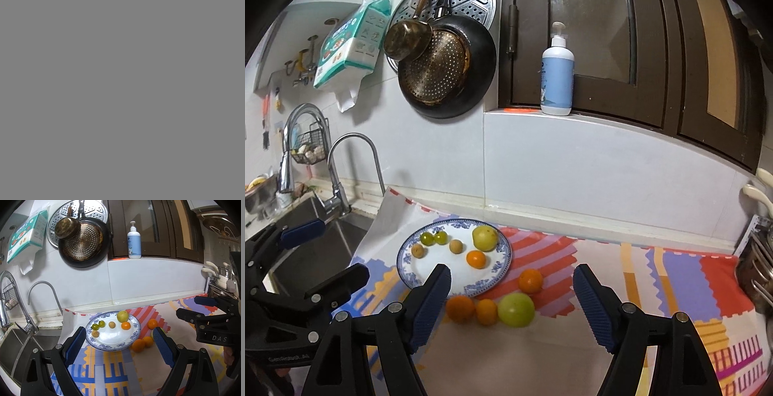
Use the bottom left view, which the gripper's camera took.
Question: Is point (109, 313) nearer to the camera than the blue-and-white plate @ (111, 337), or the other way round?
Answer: The closer one is the blue-and-white plate @ (111, 337).

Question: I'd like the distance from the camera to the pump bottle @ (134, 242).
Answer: Looks like 33.7cm.

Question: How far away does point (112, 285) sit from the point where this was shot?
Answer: It's 41.1cm away.

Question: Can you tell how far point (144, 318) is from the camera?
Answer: Its depth is about 39.9cm.

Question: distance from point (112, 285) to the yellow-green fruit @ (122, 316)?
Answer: approx 14.8cm

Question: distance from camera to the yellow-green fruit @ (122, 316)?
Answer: Maybe 36.3cm.

